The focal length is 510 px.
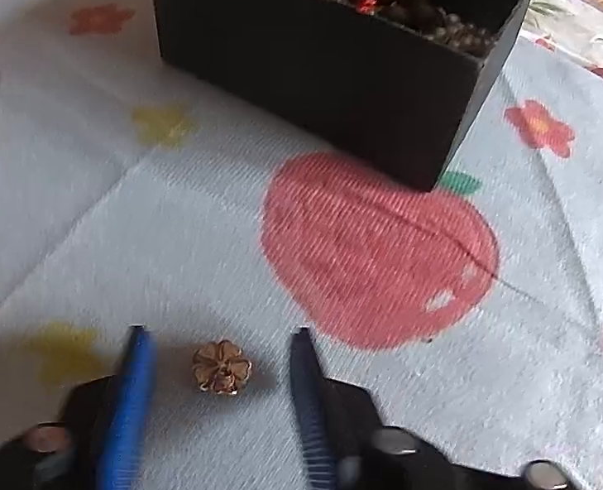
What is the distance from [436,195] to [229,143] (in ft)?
0.249

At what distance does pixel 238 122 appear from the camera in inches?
7.32

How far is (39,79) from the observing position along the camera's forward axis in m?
0.193

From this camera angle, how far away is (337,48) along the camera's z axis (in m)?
0.150

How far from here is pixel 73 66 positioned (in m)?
0.200

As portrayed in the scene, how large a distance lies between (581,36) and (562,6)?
0.385 feet

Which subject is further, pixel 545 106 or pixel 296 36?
pixel 545 106

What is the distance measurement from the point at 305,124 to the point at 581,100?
0.495 ft

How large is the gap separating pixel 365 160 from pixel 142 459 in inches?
4.77

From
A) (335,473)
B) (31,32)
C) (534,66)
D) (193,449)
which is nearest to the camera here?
(335,473)

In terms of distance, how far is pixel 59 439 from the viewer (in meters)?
0.072

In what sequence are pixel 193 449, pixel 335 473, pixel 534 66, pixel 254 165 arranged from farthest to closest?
pixel 534 66 → pixel 254 165 → pixel 193 449 → pixel 335 473

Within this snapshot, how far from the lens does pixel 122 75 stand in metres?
0.198

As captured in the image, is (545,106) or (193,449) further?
(545,106)

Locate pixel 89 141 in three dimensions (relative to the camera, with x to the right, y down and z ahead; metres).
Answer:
(-0.077, -0.038, 0.174)

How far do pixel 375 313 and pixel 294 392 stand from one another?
0.043 meters

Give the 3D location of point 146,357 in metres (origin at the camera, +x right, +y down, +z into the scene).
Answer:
(-0.033, 0.025, 0.106)

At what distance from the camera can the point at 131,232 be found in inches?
6.03

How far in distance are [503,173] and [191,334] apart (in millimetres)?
130

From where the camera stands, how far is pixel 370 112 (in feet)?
0.530

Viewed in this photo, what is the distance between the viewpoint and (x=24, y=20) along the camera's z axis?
221 mm

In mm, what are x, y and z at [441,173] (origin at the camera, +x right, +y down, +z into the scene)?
(47, -23, 164)

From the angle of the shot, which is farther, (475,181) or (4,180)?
(475,181)
